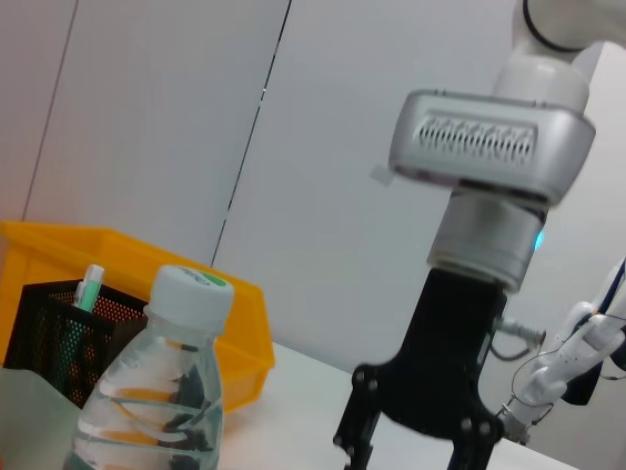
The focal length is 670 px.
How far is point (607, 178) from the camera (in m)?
2.229
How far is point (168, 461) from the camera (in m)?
0.251
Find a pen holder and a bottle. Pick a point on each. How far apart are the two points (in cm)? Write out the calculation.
Pen holder: at (64, 343), depth ~ 42.5 cm
Bottle: at (143, 456), depth ~ 24.9 cm
Gap across the image ~ 8.3 cm
Depth gap = 42.5 - 24.9 = 17.6 cm
Total distance = sqrt(gap across the image**2 + depth gap**2) = sqrt(8.3**2 + 17.6**2) = 19.5 cm
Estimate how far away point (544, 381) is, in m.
1.862
